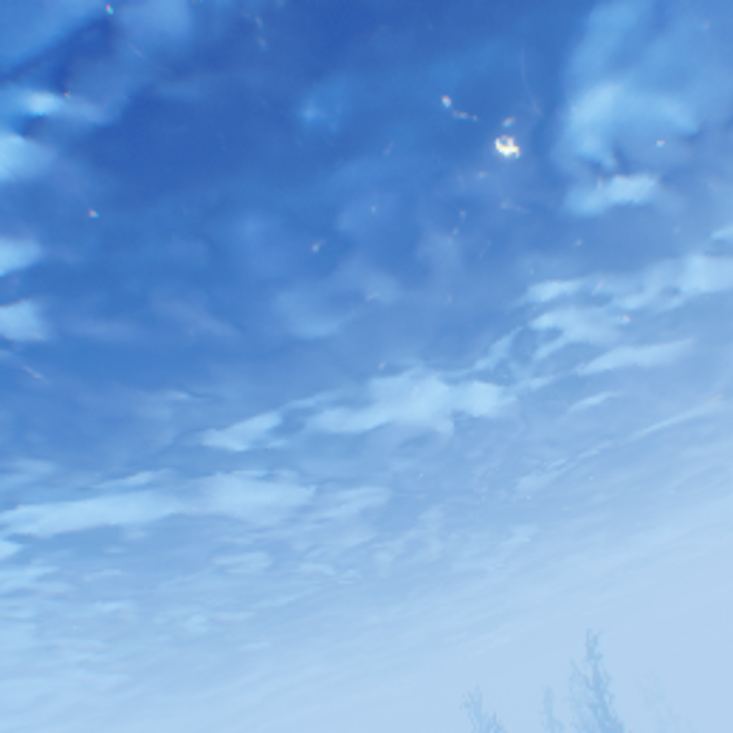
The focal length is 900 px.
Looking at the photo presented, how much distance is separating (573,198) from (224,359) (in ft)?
19.2

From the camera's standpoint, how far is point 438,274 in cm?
1384

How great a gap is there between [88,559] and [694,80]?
1675 cm

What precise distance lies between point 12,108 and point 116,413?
6877 millimetres

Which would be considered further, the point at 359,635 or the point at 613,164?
the point at 359,635

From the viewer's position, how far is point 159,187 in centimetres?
1063

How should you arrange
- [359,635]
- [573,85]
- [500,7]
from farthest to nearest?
[359,635] > [573,85] > [500,7]

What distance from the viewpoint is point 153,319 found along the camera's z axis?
13014mm

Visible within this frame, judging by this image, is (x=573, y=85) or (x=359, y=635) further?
(x=359, y=635)

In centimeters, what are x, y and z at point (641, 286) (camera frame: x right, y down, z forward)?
(499, -139, 1597)

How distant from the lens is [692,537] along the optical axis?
142 ft

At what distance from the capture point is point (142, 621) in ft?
92.5

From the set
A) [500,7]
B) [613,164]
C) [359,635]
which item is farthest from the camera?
[359,635]

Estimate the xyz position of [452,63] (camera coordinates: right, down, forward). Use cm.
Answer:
(98, -317, 997)

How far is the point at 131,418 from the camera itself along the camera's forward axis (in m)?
15.5

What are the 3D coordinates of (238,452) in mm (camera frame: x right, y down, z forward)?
(-2423, 1775, 18040)

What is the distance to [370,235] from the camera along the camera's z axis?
12.5m

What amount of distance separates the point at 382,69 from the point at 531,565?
31.3m

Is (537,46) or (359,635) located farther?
(359,635)

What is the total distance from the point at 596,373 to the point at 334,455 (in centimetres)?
596

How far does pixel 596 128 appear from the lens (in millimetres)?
11567

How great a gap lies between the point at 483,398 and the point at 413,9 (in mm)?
10725

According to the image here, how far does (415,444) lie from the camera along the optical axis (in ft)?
66.5
